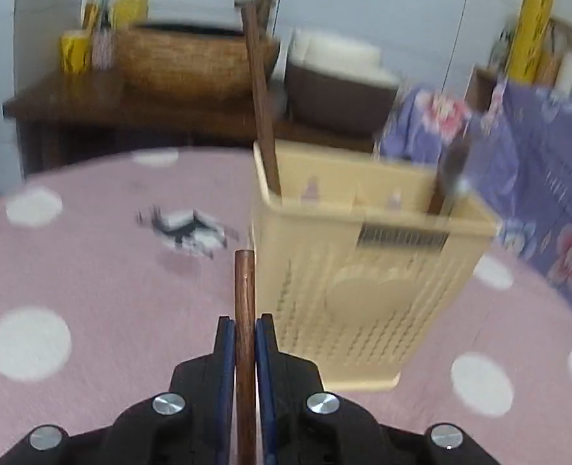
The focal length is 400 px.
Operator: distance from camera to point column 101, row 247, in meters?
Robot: 0.355 m
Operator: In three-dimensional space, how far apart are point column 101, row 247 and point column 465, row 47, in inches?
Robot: 50.5 in
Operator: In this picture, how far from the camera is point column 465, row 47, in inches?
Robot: 45.0 in
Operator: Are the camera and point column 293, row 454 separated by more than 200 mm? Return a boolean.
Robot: False
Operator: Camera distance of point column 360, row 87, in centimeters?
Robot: 70.1 cm
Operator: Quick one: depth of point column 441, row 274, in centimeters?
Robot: 22.2 cm
